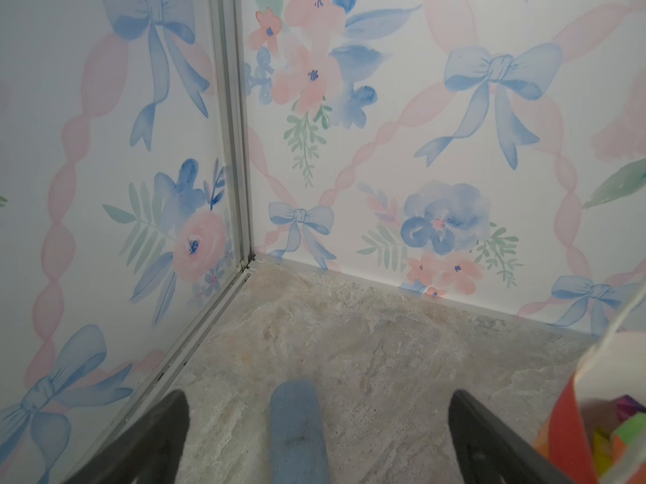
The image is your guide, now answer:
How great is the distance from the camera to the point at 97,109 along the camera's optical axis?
272 mm

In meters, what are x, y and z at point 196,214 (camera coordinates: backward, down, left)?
(-0.461, -0.043, 0.215)

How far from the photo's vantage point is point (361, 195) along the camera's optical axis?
51.7 cm

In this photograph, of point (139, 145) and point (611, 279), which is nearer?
point (139, 145)

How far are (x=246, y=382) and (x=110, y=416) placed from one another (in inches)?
7.16

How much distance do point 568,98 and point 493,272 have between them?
280 mm

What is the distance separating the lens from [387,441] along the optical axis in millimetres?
327

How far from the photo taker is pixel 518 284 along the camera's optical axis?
1.710 feet

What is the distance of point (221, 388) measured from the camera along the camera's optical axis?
36.0 cm

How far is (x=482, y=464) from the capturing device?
77mm

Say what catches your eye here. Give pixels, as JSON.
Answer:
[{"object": "bag", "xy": [569, 428]}]

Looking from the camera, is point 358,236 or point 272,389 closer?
point 272,389

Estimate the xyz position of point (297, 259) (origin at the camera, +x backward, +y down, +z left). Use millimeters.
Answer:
(-619, 38, 59)

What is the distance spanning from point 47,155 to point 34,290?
0.116 metres

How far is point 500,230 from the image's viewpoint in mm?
485

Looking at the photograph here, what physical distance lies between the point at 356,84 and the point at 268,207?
0.277 meters

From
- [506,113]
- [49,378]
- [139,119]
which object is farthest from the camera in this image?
[506,113]

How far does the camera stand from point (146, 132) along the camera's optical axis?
13.20 inches
